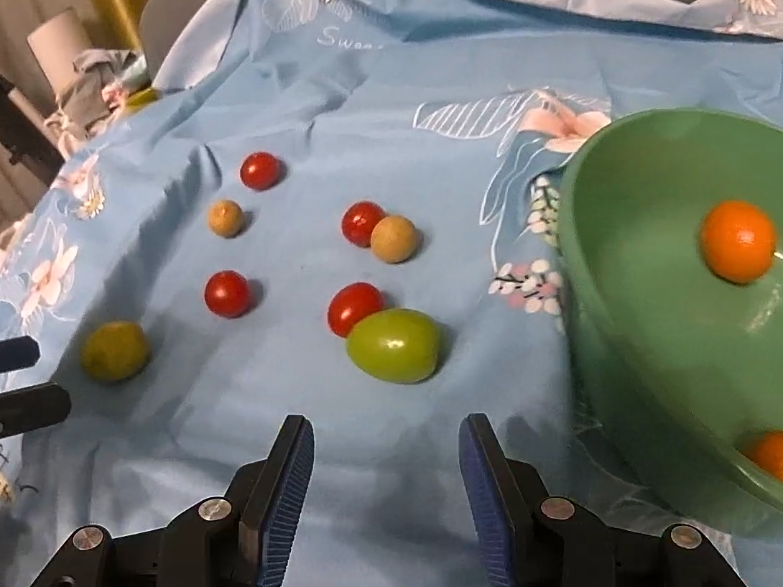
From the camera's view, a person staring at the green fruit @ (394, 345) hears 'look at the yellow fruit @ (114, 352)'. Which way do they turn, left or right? left
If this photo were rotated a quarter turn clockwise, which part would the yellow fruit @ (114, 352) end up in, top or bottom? top
